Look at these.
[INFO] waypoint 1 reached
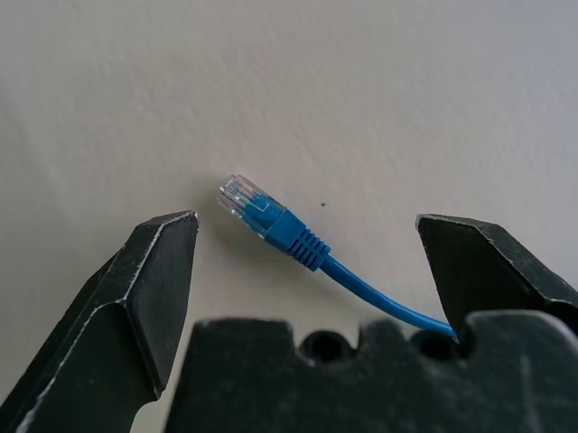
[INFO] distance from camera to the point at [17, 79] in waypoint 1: 116 mm
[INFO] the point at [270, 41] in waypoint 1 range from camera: 135 mm
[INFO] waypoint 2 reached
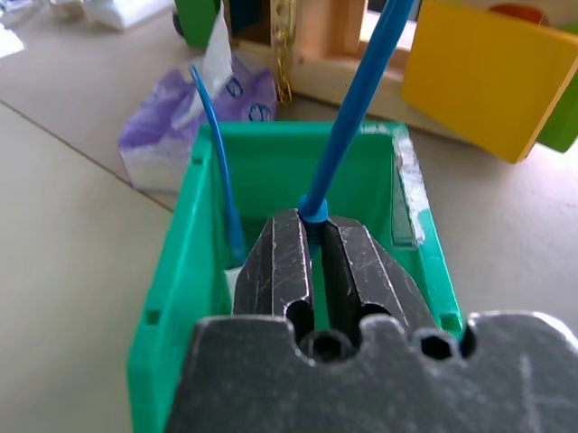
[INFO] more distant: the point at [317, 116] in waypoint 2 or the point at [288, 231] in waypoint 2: the point at [317, 116] in waypoint 2
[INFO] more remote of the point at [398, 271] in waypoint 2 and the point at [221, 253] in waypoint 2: the point at [221, 253] in waypoint 2
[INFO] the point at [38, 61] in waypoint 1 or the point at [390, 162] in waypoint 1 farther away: the point at [390, 162] in waypoint 1
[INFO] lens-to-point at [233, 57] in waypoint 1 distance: 131 mm
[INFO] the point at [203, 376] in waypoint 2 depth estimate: 43 mm
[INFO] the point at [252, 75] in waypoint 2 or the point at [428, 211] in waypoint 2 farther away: the point at [252, 75] in waypoint 2
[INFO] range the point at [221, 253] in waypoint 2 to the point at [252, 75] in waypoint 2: 168 mm
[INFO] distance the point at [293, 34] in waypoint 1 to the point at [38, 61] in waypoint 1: 89 mm
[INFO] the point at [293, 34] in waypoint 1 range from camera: 137 mm
